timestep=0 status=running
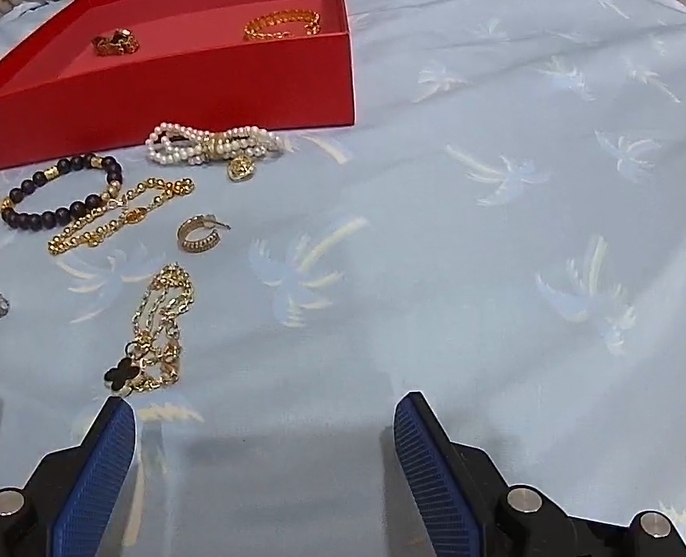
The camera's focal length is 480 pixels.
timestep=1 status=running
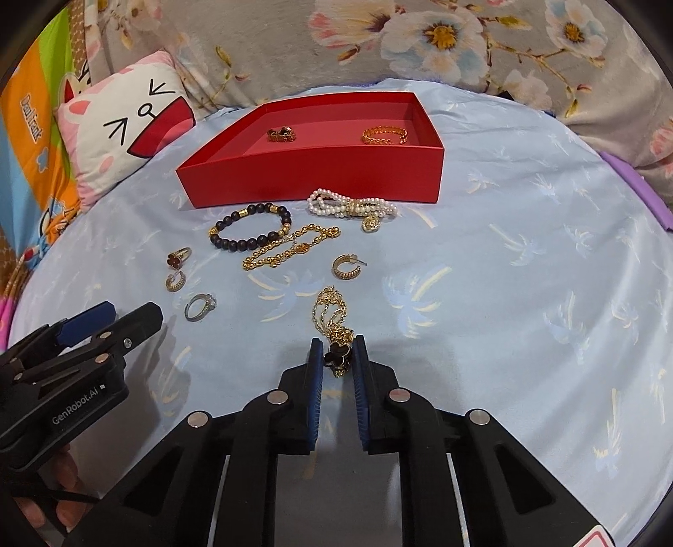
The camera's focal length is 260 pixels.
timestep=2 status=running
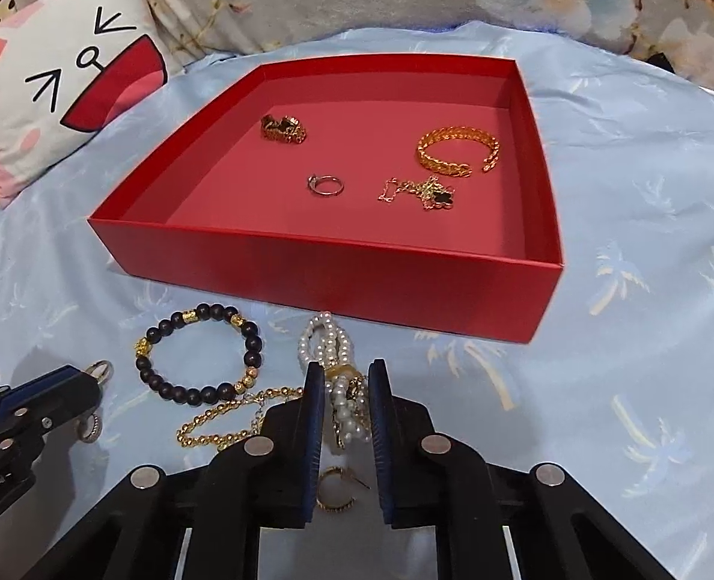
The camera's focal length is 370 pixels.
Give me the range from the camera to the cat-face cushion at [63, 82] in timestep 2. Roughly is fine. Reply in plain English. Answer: Looks like 0.34 m.
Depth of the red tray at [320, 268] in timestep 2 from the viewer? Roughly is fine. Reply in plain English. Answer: Maybe 0.15 m.
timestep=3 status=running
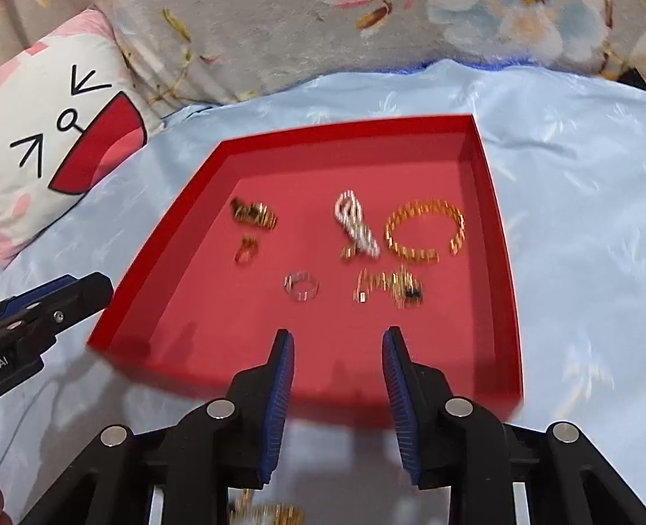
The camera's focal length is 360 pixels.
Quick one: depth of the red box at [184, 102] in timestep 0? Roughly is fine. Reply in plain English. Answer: About 0.22 m.
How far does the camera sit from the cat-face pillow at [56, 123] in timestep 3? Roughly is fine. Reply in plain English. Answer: Estimated at 0.40 m.
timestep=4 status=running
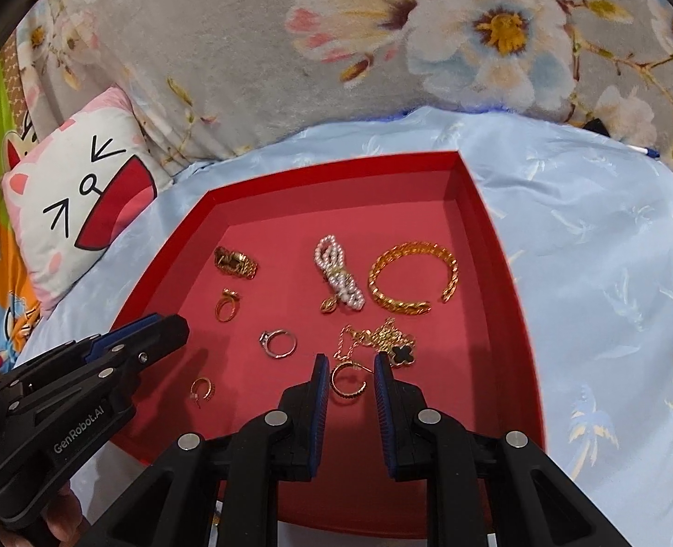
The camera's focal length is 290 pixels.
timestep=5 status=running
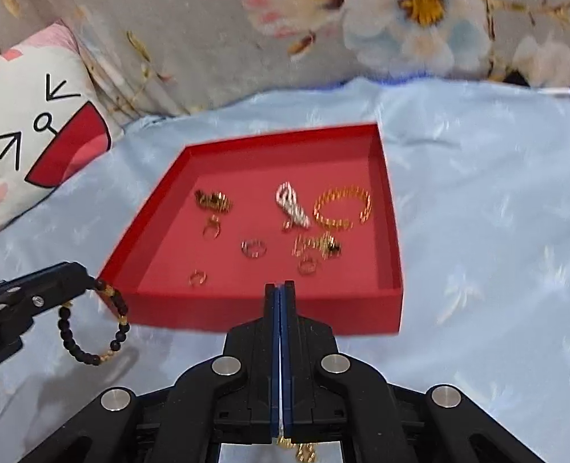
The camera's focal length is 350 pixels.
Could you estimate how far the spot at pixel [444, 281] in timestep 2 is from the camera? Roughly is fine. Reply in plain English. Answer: The camera is 0.13 m from the spot at pixel [444, 281] in timestep 2.
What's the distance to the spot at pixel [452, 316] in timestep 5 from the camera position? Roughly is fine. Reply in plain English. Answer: Approximately 0.24 m.
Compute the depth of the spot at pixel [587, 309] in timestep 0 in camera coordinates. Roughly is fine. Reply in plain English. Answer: I'd say 0.15 m.
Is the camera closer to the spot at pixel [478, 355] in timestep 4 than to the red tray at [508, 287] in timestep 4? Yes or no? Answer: No.
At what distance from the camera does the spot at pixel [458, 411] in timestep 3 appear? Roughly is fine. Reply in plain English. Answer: It's about 0.07 m away.
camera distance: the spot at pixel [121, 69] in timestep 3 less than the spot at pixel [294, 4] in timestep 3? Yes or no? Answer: No.
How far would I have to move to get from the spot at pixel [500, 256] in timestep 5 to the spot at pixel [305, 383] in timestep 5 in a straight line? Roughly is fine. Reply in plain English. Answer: That's roughly 0.26 m.
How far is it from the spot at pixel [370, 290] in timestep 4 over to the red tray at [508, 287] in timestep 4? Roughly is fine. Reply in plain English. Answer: Best guess: 0.09 m.
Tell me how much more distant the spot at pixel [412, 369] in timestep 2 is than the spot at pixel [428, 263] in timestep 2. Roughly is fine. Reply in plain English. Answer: 0.02 m behind.
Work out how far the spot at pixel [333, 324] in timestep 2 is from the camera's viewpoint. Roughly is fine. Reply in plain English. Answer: About 0.16 m from the camera.
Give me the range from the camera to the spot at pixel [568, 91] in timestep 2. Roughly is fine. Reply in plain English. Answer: 0.28 m from the camera.
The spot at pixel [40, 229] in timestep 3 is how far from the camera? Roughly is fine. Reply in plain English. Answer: The spot at pixel [40, 229] in timestep 3 sits about 0.44 m away.
